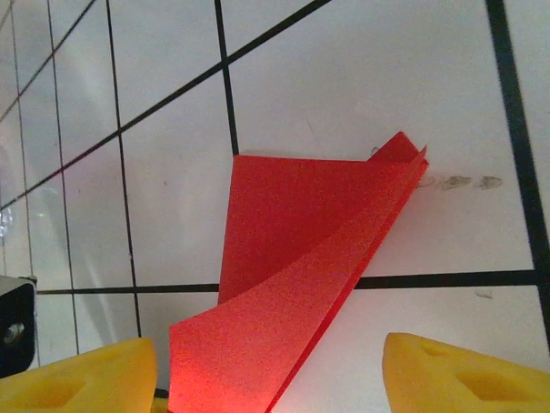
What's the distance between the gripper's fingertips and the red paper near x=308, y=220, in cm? Roughly 5.4 cm.
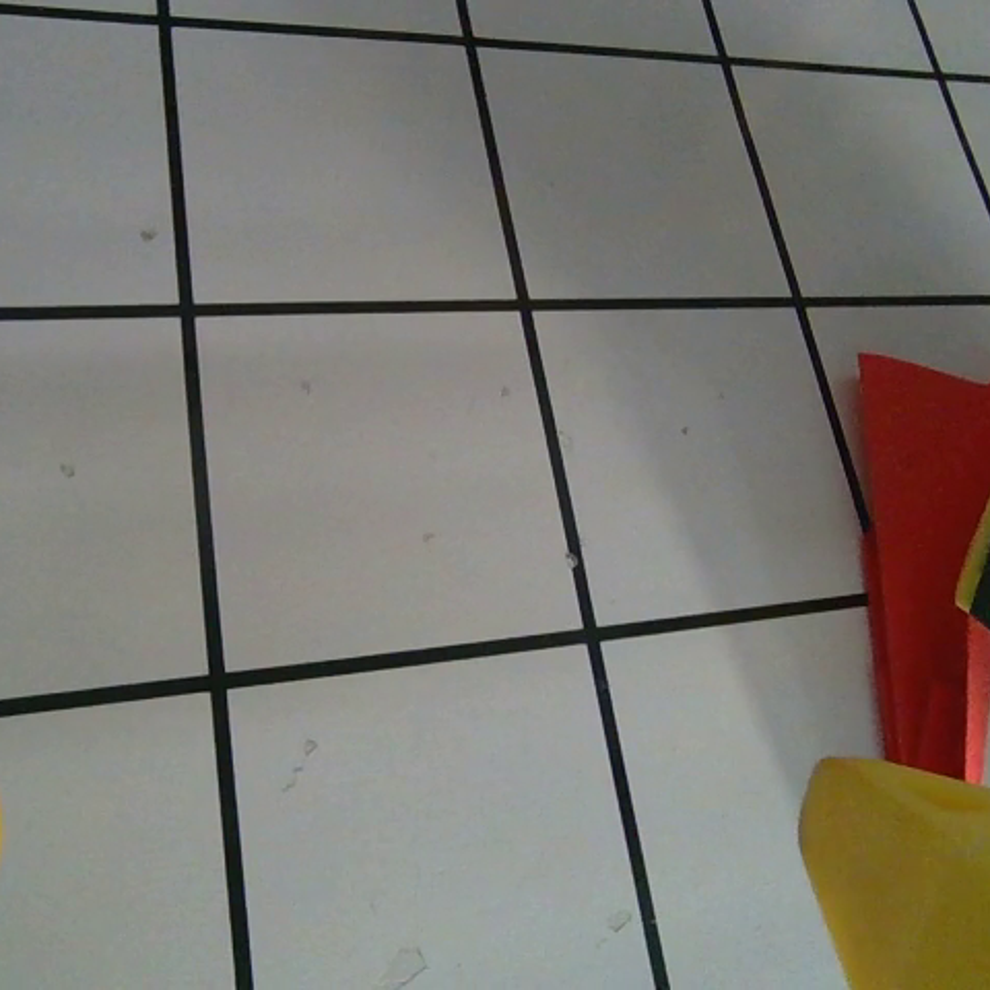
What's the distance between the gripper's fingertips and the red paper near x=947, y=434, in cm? Roughly 25.8 cm.
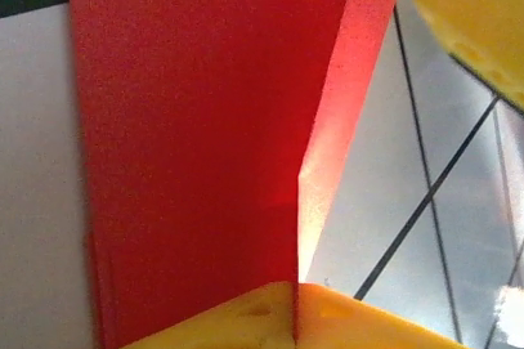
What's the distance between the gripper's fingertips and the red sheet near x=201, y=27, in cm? Roughly 5.6 cm.
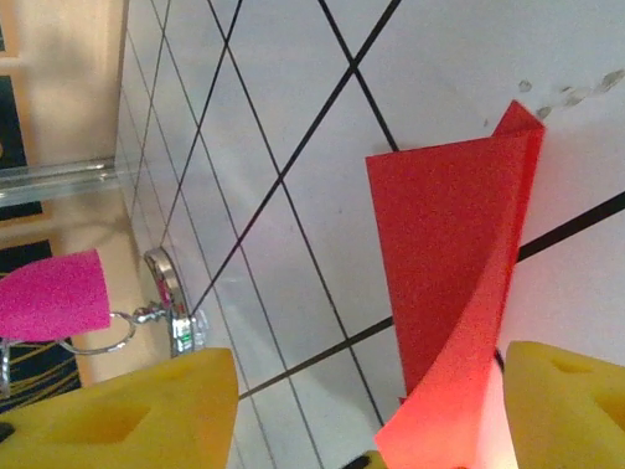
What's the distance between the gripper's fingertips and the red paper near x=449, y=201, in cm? Roughly 9.1 cm.
